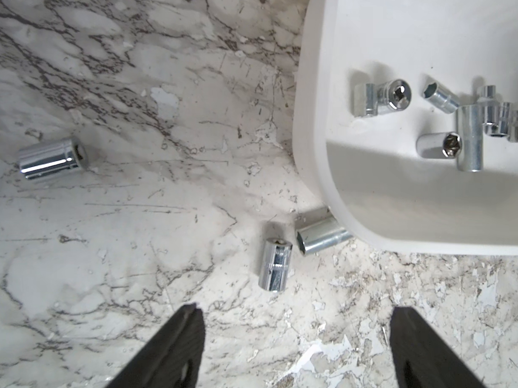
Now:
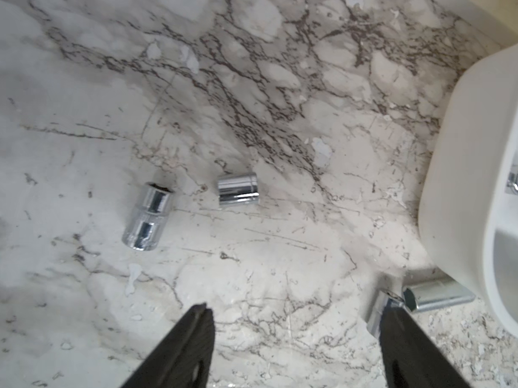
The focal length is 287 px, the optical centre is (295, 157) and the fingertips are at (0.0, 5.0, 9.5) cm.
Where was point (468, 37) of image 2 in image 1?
out of view
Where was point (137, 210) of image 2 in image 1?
out of view
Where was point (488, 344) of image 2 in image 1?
[403, 272]
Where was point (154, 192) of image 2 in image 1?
out of view
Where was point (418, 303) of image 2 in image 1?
[306, 243]
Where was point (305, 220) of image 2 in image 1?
[162, 181]
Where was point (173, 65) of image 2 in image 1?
out of view
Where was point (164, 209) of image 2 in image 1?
out of view
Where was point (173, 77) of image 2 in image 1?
out of view
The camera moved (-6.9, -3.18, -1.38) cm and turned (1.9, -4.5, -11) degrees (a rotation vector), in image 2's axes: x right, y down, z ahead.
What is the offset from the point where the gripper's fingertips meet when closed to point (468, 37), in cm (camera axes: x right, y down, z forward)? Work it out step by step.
Match in image 1: out of view, so can't triangulate
Estimated depth: about 20.1 cm
Right of the camera: about 12.1 cm
Down from the camera: about -7.9 cm
From the fingertips = (right, down, depth) - fingertips = (12.1, -7.9, 20.1) - (0.0, 5.0, 9.5) = (12.1, -12.9, 10.6) cm
If I closed now, would that point be between the fingertips? no
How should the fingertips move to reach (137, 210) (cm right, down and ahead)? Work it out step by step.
Match in image 1: out of view, so can't triangulate
Estimated depth: about 13.9 cm
Right of the camera: about -7.7 cm
Down from the camera: about 2.4 cm
From the fingertips = (right, down, depth) - fingertips = (-7.7, 2.4, 13.9) - (0.0, 5.0, 9.5) = (-7.7, -2.6, 4.4) cm
If I closed now, would that point be between the fingertips? no
